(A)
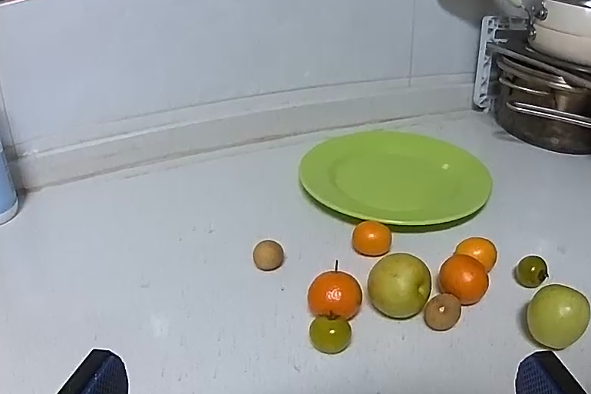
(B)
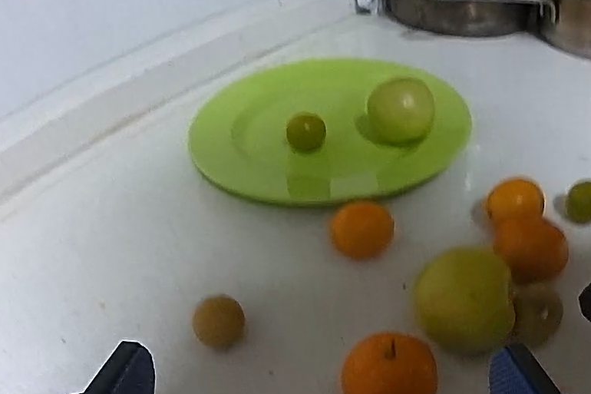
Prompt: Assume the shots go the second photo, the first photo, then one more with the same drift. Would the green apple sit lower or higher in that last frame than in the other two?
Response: lower

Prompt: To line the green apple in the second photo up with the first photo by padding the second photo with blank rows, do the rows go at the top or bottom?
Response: top

